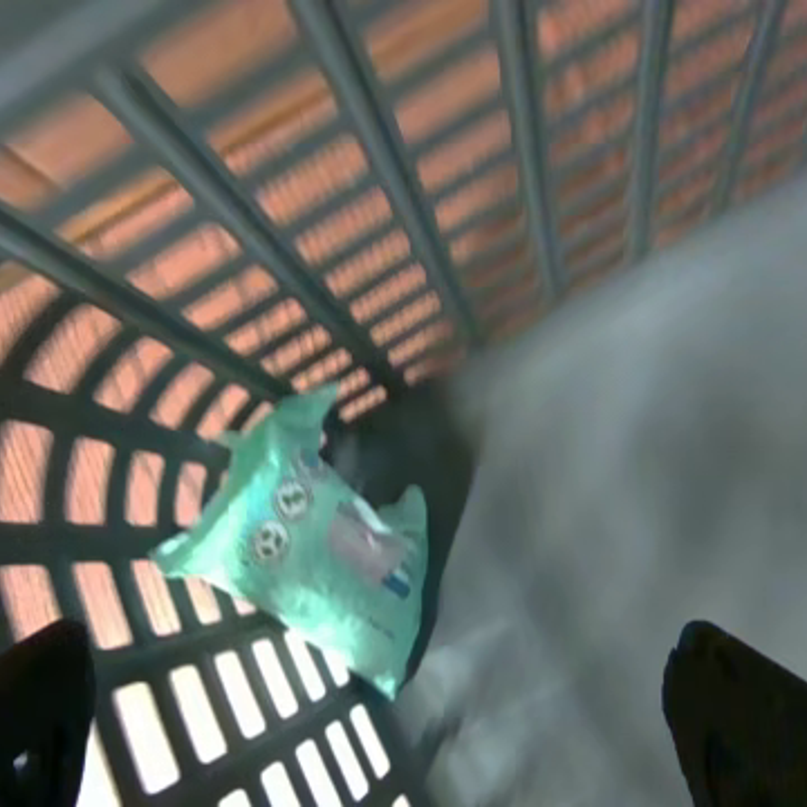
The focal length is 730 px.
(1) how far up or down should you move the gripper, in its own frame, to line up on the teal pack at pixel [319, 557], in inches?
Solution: Down 3.1 inches
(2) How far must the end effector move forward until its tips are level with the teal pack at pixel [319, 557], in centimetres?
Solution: 12.2 centimetres
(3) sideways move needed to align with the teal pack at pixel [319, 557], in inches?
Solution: Left 0.7 inches
